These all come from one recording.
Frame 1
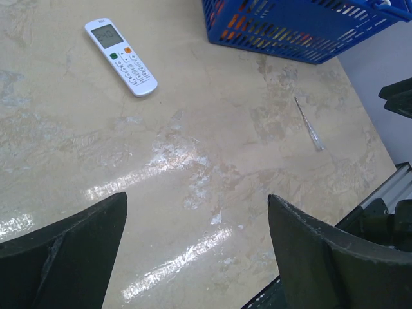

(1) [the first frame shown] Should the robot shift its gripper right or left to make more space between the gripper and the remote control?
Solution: Right
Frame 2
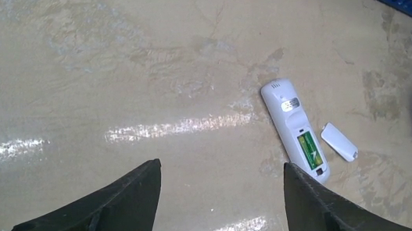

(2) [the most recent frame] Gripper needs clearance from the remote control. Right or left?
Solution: Left
